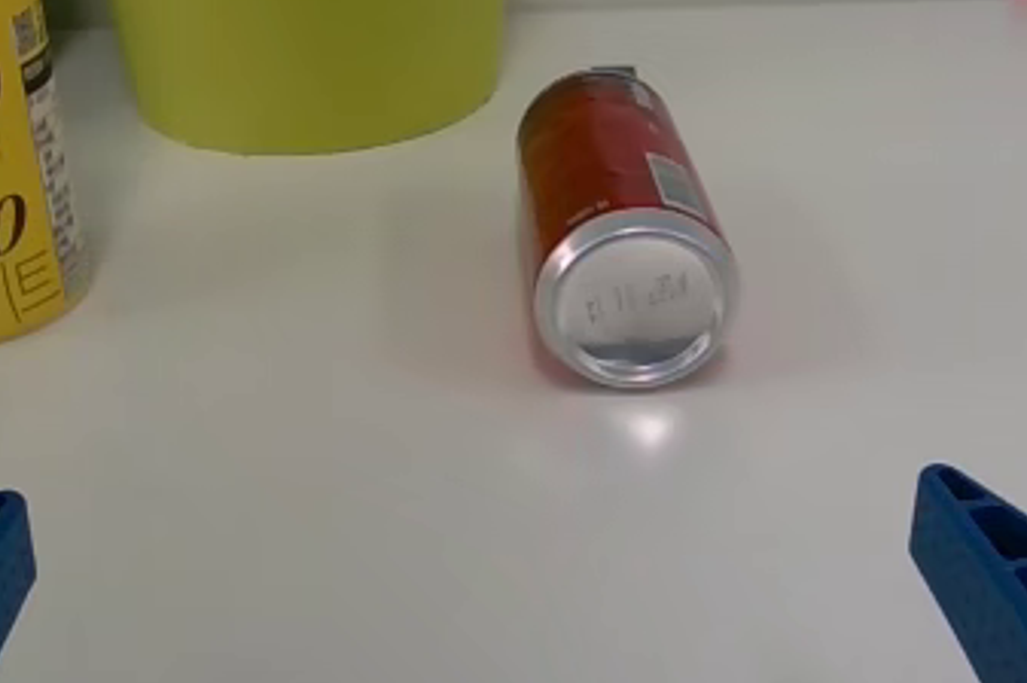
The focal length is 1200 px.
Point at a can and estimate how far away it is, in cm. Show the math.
Pixel: (623, 257)
Edge pixels: (526, 241), (713, 215)
Apparent size = sqrt((713 - 526)^2 + (241 - 215)^2) = 189 px
Physical size ≈ 5.0 cm
Distance from the camera = focal length * physical size / apparent size = 1200 * 5.0 / 189 = 31.7 cm
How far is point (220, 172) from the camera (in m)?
0.45
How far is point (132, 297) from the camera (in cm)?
36.6
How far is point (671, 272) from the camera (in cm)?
29.6
